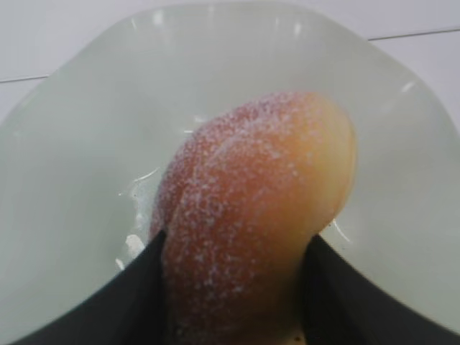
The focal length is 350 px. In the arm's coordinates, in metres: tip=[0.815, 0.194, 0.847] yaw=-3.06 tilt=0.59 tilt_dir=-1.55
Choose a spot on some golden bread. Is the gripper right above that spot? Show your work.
Golden bread: pixel (251, 215)
Going straight down, the gripper lands at: (237, 254)
Error right in the picture: about 0.001 m
Error up in the picture: about 0.010 m
Picture right, in the arm's axes = (cos(yaw), sin(yaw)) = (cos(-3.06), sin(-3.06)) = (-0.997, -0.082)
Picture up, in the arm's axes = (-sin(yaw), cos(yaw)) = (0.082, -0.997)
Move = error right * picture right + error up * picture up = 0.001 * (-0.997, -0.082) + 0.010 * (0.082, -0.997) = (0.000, -0.010) m
Goal = tip + move = (0.815, 0.194) + (0.000, -0.010) = (0.815, 0.184) m
Distance to move = sqrt(0.000^2 + (-0.010)^2) = 0.010 m
Lined up (within 0.02 m)? 0.010 < 0.02, so yes
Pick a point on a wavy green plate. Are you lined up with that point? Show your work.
Wavy green plate: pixel (72, 144)
Going straight down, the gripper lands at: (237, 254)
Error right in the picture: about -0.076 m
Error up in the picture: about 0.048 m
Picture right, in the arm's axes = (cos(yaw), sin(yaw)) = (cos(-3.06), sin(-3.06)) = (-0.997, -0.082)
Picture up, in the arm's axes = (-sin(yaw), cos(yaw)) = (0.082, -0.997)
Move = error right * picture right + error up * picture up = -0.076 * (-0.997, -0.082) + 0.048 * (0.082, -0.997) = (0.080, -0.042) m
Goal = tip + move = (0.815, 0.194) + (0.080, -0.042) = (0.895, 0.152) m
Distance to move = sqrt(0.080^2 + (-0.042)^2) = 0.090 m
Lined up (within 0.02 m)? 0.090 >= 0.02, so no
